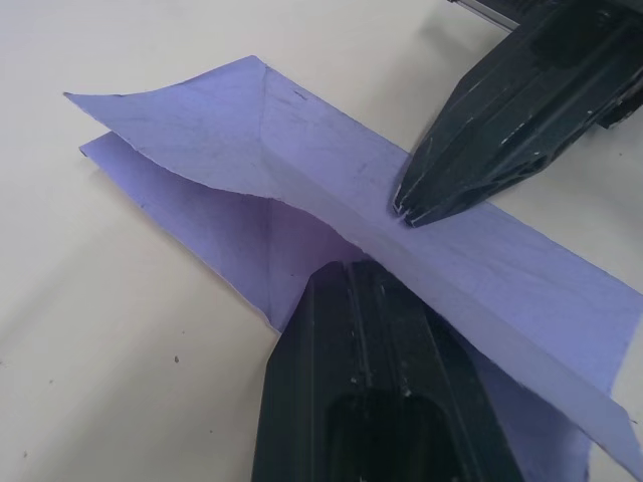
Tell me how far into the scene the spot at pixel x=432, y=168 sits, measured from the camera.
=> Estimated at 93 millimetres.
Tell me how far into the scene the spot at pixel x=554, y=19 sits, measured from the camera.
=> Estimated at 91 millimetres.
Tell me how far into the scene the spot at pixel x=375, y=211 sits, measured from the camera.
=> Estimated at 101 millimetres.
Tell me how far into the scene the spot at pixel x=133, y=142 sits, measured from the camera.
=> Estimated at 101 millimetres.
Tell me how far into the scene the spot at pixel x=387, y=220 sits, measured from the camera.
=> Estimated at 100 millimetres.
